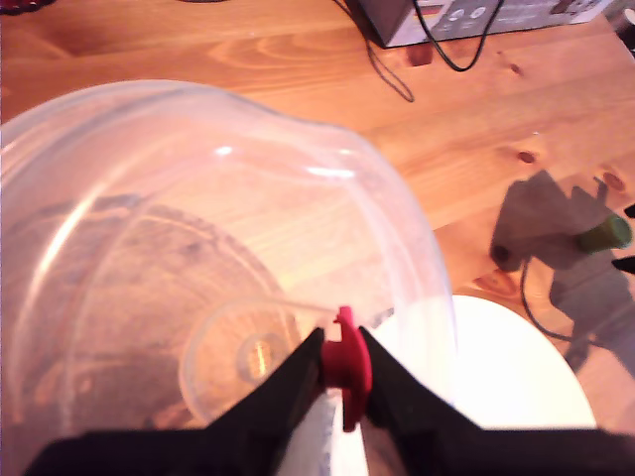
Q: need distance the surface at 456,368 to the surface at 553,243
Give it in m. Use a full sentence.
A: The direct distance between the surface at 456,368 and the surface at 553,243 works out to 0.161 m.
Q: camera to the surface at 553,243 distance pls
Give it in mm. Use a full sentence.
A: The surface at 553,243 sits 389 mm from the camera.
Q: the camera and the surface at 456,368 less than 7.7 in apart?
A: No.
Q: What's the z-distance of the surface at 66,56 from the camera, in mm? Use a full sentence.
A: In camera coordinates, the surface at 66,56 has a depth of 285 mm.
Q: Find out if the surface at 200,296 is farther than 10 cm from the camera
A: Yes.
